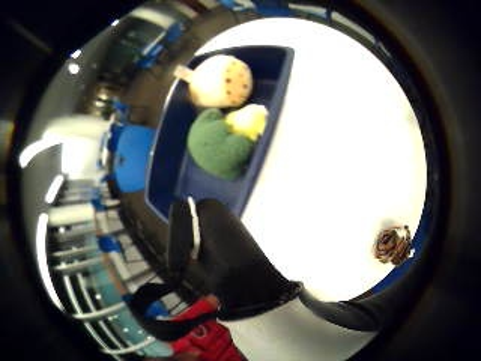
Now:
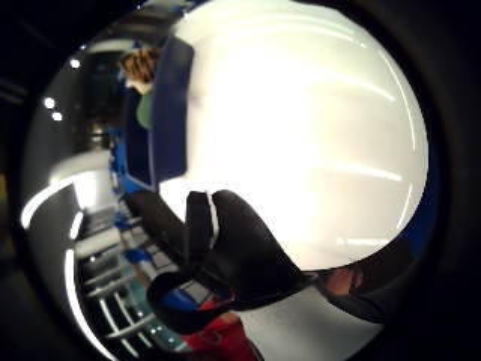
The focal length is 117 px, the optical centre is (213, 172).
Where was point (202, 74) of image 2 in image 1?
[289, 137]
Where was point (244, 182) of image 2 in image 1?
[285, 252]
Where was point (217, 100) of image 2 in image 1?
[296, 179]
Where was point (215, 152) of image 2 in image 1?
[273, 224]
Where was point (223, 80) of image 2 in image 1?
[309, 163]
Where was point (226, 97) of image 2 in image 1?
[305, 182]
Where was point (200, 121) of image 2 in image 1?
[270, 188]
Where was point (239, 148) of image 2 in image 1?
[295, 229]
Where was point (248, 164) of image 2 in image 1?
[296, 242]
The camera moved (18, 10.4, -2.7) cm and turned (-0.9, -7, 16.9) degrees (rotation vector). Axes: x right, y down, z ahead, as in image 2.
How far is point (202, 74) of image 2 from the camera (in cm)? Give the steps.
In image 1: (289, 137)
Lens distortion: too large to triangulate
Depth by eye ≈ 21.6 cm
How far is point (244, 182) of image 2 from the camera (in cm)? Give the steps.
In image 1: (285, 252)
Lens distortion: too large to triangulate
Depth by eye ≈ 21.1 cm
